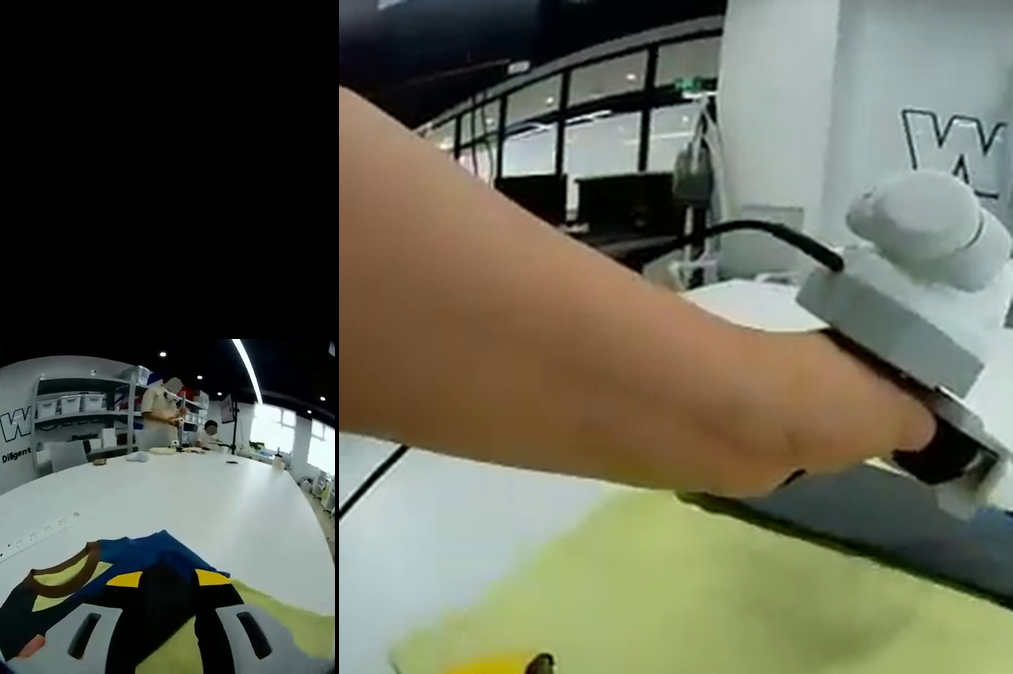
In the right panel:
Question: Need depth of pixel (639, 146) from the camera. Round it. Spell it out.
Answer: three hundred eighty-eight centimetres

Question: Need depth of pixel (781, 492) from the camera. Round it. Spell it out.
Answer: thirty-four centimetres

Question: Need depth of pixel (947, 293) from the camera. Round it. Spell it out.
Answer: fifteen centimetres

